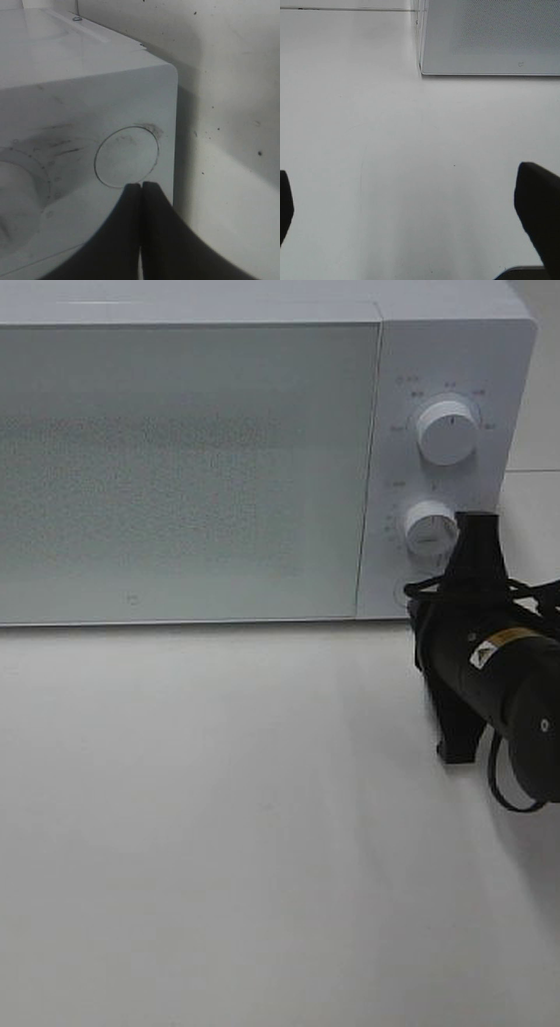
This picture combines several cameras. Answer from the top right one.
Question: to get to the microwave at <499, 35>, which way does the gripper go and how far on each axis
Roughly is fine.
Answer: right 0.16 m, up 0.05 m, forward 0.38 m

